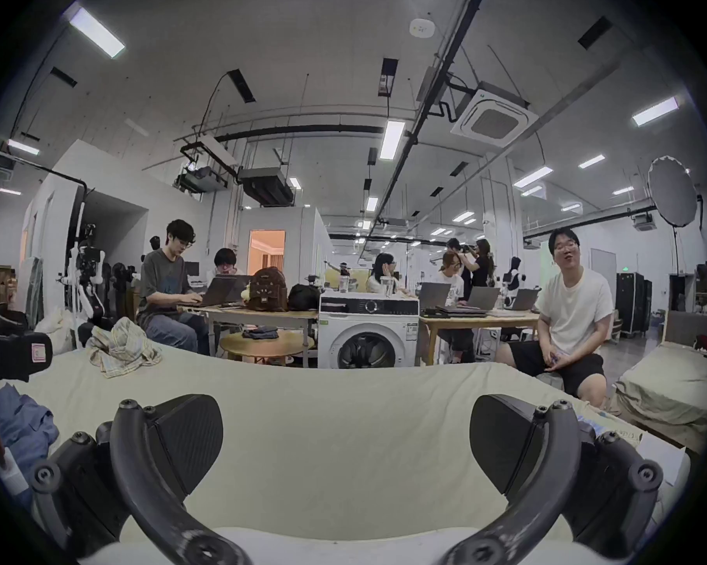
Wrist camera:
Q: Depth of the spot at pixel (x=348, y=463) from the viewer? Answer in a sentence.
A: The spot at pixel (x=348, y=463) sits 0.332 metres from the camera.
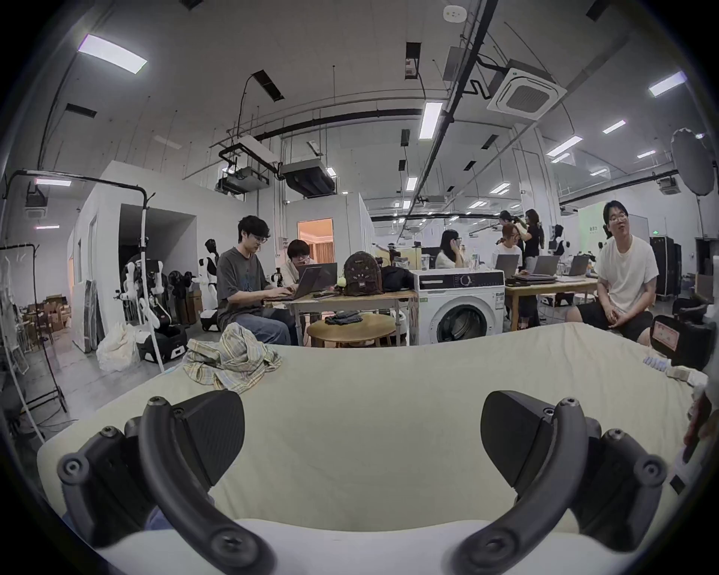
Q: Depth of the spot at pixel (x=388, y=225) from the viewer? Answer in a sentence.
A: The spot at pixel (x=388, y=225) sits 7.698 metres from the camera.
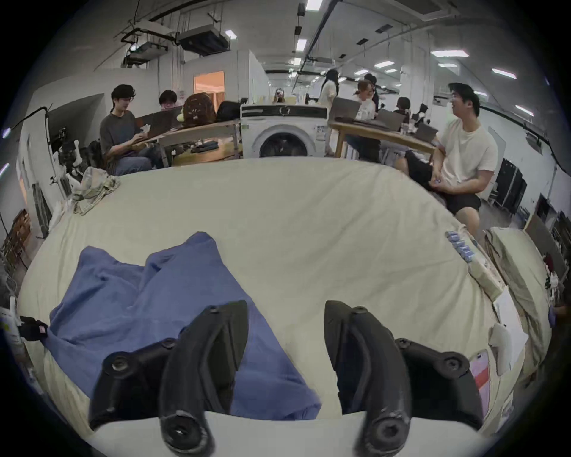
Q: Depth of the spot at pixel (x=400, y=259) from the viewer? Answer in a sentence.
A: The spot at pixel (x=400, y=259) sits 0.284 metres from the camera.
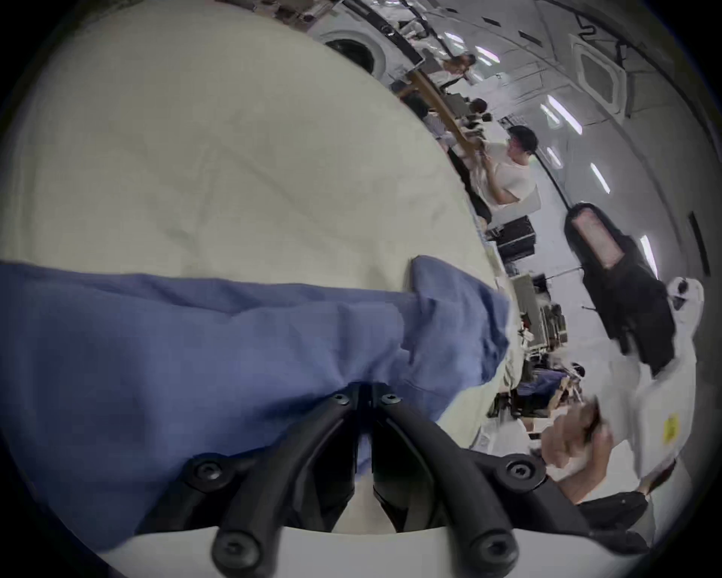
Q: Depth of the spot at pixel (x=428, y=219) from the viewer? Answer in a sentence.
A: The spot at pixel (x=428, y=219) sits 0.278 metres from the camera.
